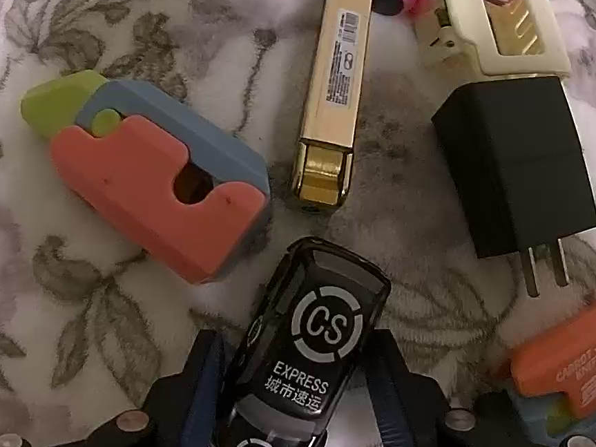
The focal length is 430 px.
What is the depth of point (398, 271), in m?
0.132
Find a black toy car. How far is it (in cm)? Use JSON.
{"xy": [324, 299], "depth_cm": 10.5}
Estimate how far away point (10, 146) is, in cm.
13.9
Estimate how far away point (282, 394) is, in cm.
10.1
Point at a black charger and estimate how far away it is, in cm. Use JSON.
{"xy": [508, 139], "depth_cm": 10.9}
